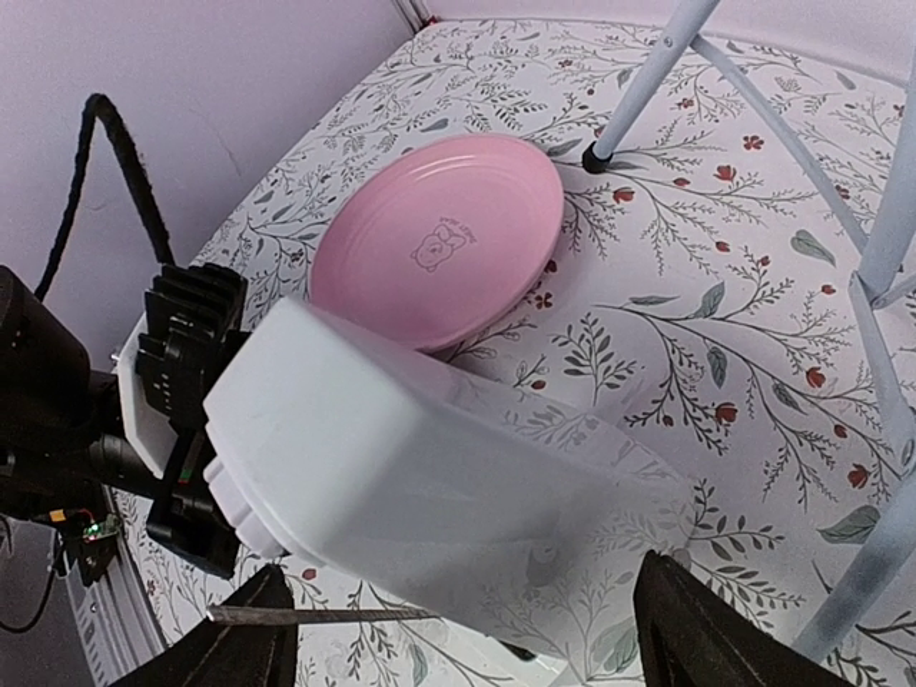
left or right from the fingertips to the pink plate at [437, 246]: Left.
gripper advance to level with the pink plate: 28.5 centimetres.
